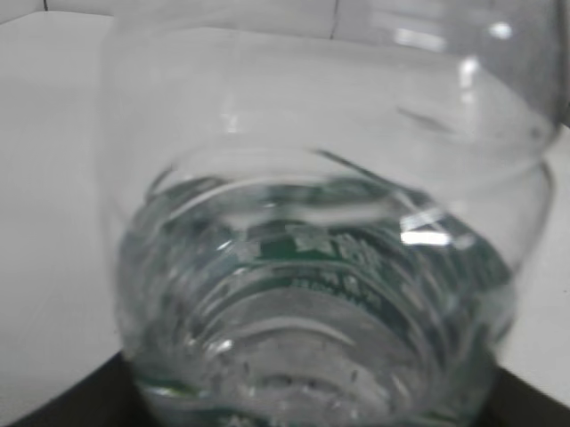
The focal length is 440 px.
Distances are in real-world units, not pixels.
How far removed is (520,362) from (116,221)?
0.199 m

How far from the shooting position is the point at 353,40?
652mm

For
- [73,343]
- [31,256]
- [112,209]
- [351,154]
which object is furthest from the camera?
[351,154]

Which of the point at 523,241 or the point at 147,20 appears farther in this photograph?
the point at 147,20

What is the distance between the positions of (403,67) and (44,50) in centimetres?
40.2

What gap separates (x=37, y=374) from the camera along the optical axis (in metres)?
0.153

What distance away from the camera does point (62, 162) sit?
0.271m

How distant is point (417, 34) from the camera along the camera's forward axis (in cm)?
65.6

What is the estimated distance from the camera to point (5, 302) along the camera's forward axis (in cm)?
17.8

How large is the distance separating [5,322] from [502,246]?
24.2 cm

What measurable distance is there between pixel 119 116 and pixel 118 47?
185 millimetres

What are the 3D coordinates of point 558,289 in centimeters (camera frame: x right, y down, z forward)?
(13.6, 4.5, 21.9)

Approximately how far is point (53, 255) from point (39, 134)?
0.131 meters

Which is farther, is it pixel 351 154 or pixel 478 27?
pixel 478 27

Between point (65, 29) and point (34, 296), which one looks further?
point (65, 29)

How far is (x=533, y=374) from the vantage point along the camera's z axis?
0.174 metres

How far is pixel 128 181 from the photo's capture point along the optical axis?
0.881ft

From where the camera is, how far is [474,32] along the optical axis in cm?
64.8

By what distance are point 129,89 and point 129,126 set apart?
0.077 m

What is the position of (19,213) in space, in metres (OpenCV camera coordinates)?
(-0.136, 0.008, 0.226)

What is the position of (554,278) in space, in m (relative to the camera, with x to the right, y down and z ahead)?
(0.137, 0.041, 0.225)

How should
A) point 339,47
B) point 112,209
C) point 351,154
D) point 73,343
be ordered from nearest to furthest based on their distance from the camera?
1. point 73,343
2. point 112,209
3. point 351,154
4. point 339,47

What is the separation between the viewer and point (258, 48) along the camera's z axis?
55.4cm
